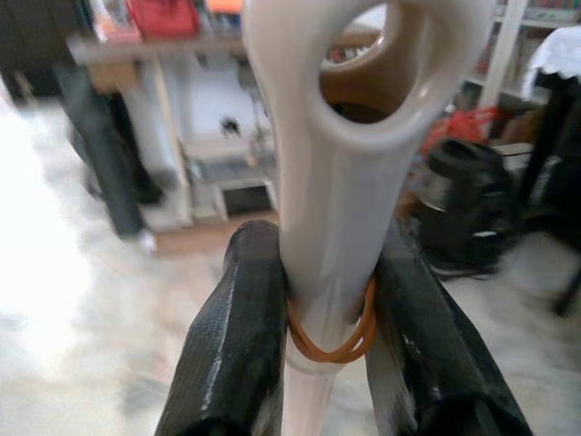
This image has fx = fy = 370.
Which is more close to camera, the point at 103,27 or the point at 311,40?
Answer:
point at 311,40
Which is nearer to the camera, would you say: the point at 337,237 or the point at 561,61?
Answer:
point at 337,237
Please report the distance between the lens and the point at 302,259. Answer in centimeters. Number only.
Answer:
7.1
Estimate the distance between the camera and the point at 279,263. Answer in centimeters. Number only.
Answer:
7.7
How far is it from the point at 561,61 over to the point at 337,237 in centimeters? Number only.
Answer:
127.3
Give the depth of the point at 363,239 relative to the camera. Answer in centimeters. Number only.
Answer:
6.6
